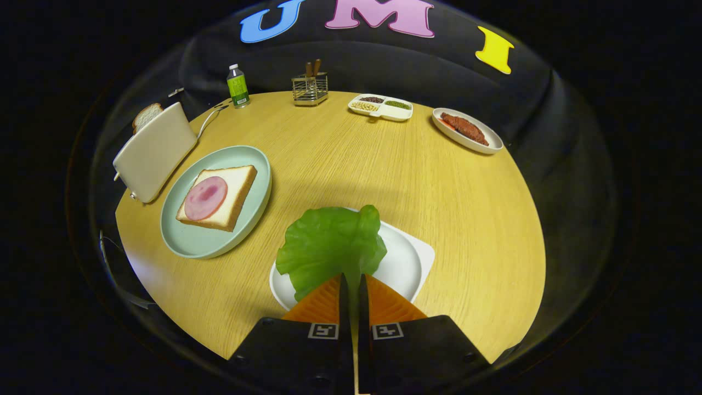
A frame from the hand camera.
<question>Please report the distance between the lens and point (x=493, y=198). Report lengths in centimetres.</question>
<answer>25.0 centimetres</answer>
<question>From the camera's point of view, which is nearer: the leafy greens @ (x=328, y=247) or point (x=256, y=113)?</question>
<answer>The leafy greens @ (x=328, y=247)</answer>
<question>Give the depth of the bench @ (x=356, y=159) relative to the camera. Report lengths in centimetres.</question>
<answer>28.4 centimetres</answer>
